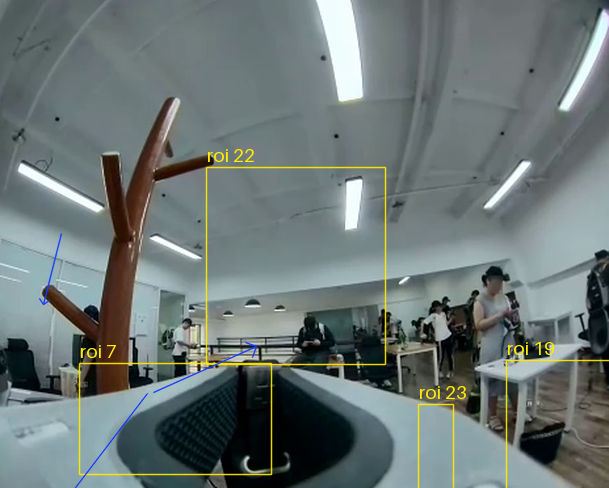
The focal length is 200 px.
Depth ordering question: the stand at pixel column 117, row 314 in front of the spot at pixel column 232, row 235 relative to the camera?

Yep

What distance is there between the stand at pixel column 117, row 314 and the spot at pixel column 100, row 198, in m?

Approx. 4.20 m

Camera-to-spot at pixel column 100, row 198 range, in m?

Approx. 2.40 m

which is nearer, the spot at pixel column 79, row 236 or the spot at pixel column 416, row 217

The spot at pixel column 79, row 236

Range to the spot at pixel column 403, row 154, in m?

Approx. 2.96 m

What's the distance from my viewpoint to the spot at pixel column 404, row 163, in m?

Approx. 2.98 m

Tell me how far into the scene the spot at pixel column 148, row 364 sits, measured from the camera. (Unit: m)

Approx. 2.73 m

